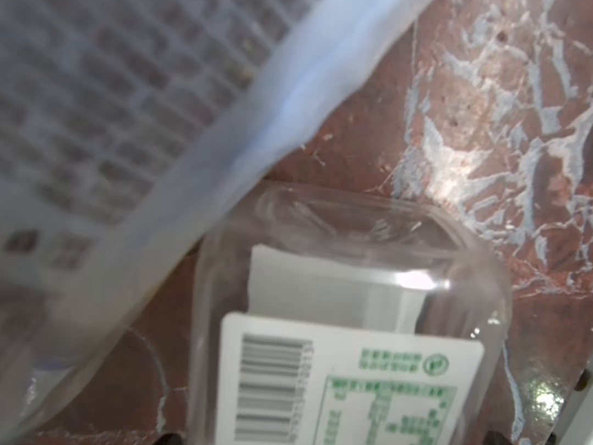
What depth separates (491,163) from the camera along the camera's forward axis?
98 millimetres

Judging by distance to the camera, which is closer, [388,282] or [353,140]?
[388,282]

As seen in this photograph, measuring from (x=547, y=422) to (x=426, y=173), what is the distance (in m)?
0.104

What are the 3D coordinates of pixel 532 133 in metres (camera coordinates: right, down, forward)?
(0.064, -0.022, 0.095)

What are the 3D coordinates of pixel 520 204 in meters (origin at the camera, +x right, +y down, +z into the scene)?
(0.065, -0.005, 0.101)

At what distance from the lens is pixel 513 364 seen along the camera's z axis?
0.389 feet

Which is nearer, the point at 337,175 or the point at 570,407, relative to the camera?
the point at 337,175

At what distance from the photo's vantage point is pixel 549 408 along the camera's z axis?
124 millimetres

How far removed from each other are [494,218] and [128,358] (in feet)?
0.400

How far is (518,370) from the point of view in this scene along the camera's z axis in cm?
11.9

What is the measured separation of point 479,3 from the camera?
0.286 ft

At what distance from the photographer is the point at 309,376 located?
7.3 centimetres

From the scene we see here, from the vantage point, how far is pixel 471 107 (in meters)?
0.094

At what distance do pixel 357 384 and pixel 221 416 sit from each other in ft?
0.095

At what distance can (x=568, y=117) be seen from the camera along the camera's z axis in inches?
3.68

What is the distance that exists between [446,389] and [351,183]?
54 mm

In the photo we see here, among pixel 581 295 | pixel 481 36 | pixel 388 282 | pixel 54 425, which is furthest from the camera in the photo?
pixel 54 425

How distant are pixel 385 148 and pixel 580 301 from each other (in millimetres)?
80

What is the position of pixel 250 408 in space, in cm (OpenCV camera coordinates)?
(-0.9, 3.6, 7.6)

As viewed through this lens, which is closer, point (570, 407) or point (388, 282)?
point (388, 282)

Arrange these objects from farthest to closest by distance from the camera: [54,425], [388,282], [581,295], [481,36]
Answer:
1. [54,425]
2. [581,295]
3. [481,36]
4. [388,282]

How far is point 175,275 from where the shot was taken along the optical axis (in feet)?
0.375
